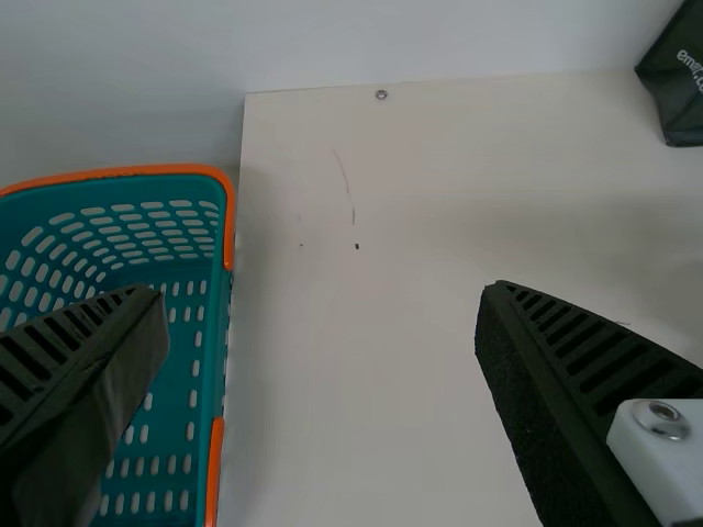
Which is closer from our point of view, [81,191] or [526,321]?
[526,321]

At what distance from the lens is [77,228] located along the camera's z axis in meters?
0.497

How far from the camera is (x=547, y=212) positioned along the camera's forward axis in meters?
0.448

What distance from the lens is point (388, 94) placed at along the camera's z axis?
526mm

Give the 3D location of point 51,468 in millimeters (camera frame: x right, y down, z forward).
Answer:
(-48, 34, 67)

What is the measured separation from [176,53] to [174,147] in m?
0.166

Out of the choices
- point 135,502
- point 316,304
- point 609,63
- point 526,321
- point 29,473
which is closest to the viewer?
point 29,473

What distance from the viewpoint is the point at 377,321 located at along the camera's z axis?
0.410m

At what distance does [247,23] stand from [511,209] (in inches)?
13.49

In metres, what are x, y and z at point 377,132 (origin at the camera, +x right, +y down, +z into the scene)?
(0.030, -0.146, 0.504)

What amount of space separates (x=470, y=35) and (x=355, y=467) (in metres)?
0.463

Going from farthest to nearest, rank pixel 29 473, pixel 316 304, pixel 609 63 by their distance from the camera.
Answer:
pixel 609 63
pixel 316 304
pixel 29 473

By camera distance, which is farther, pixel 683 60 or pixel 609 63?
pixel 609 63

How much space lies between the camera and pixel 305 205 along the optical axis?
46.8cm

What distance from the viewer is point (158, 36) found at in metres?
0.460

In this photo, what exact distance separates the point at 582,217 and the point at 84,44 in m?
0.566

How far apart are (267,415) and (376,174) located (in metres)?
0.274

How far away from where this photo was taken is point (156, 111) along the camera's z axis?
55.3 centimetres

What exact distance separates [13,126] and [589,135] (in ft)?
2.364

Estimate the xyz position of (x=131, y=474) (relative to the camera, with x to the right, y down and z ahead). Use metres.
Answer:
(-0.254, 0.252, 0.490)

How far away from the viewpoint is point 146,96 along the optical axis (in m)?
0.531

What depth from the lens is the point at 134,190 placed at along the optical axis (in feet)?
1.501
